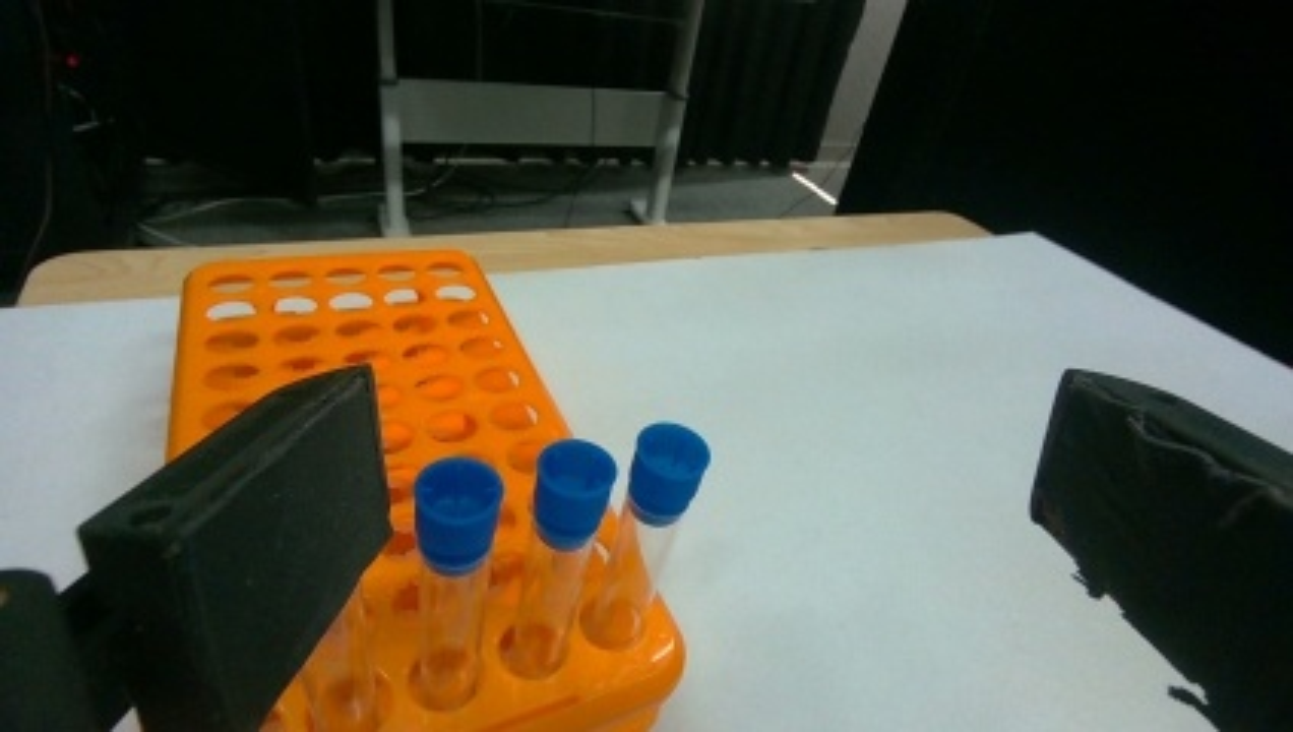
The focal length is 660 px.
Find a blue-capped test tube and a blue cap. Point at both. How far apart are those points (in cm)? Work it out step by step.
Blue-capped test tube: pixel (672, 459), depth ≈ 14.7 cm
Blue cap: pixel (458, 486), depth ≈ 12.7 cm
Difference across the image ≈ 4.2 cm
Depth difference = 14.7 - 12.7 = 2.0 cm
Distance = √(difference across the image² + depth difference²) = √(4.2² + 2.0²) = 4.7 cm
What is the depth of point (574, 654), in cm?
17.3
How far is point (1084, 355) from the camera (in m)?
0.468
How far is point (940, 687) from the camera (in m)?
0.235
